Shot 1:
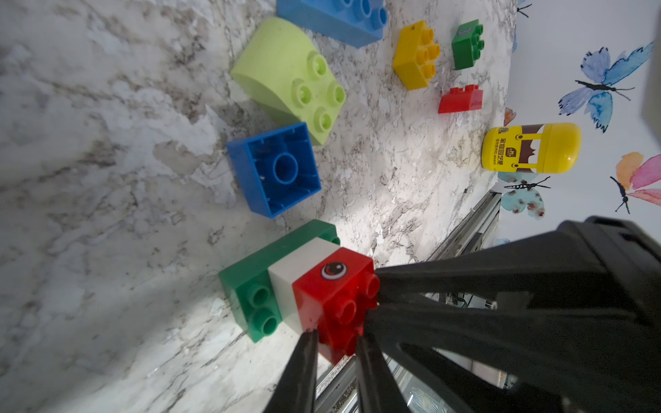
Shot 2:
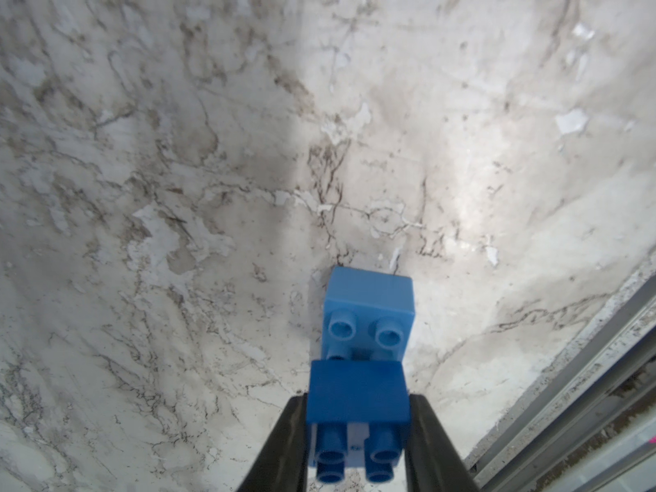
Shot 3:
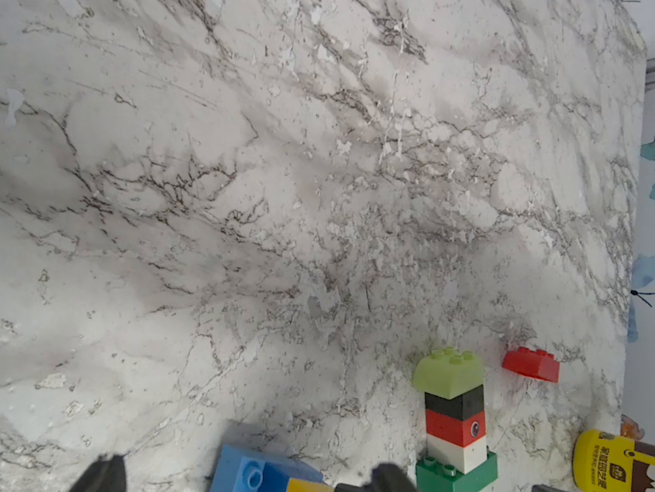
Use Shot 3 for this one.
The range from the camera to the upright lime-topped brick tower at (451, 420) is 15 in.
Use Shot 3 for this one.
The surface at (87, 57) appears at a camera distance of 7 in.
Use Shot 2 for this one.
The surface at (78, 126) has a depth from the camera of 4 in.
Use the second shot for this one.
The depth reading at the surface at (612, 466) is 5 in.
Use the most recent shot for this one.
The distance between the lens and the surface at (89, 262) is 8 in.
